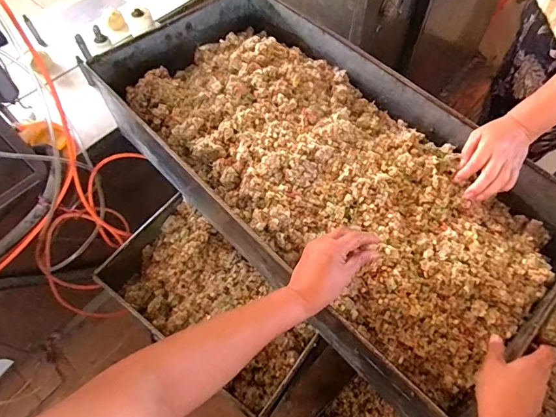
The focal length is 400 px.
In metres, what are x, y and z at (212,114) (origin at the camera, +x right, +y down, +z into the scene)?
(-0.126, -0.184, 0.778)

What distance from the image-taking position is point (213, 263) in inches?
32.57

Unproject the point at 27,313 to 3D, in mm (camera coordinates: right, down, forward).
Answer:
(-704, 295, 1168)

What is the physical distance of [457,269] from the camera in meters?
0.59

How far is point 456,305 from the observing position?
0.59 m

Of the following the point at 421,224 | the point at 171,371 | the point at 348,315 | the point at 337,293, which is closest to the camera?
the point at 171,371

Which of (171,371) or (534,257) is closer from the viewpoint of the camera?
(171,371)

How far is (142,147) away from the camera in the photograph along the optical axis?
2.848 feet

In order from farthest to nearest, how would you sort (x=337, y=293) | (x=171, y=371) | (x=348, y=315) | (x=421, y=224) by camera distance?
(x=421, y=224) > (x=348, y=315) > (x=337, y=293) > (x=171, y=371)

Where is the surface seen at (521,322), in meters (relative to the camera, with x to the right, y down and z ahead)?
(0.364, 0.170, 0.583)

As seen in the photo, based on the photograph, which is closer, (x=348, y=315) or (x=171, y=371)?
(x=171, y=371)

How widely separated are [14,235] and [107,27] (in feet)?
2.19

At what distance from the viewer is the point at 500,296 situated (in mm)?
572

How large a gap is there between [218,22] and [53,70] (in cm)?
47.8

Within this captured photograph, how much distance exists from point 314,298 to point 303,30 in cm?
62.9

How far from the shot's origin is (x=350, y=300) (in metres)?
0.59

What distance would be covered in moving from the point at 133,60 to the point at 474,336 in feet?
2.71

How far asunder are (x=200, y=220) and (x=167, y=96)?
0.26 metres

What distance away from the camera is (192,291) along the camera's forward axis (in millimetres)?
801

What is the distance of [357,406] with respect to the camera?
1023mm

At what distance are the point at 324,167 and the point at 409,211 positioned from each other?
0.16 m

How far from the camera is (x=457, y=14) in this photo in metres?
1.70

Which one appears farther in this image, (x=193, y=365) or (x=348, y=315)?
(x=348, y=315)
